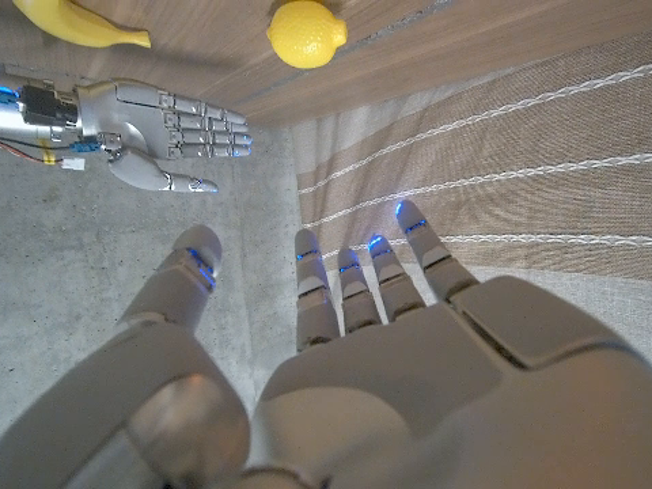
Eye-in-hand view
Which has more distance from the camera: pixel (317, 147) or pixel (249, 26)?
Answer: pixel (317, 147)
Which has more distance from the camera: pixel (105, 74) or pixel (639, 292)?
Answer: pixel (105, 74)
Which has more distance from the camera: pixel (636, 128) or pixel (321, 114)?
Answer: pixel (321, 114)
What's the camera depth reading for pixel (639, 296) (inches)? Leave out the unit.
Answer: 15.1
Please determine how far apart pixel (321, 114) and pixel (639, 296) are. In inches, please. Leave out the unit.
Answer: 27.2
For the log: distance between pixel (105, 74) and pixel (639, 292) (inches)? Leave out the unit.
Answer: 32.6
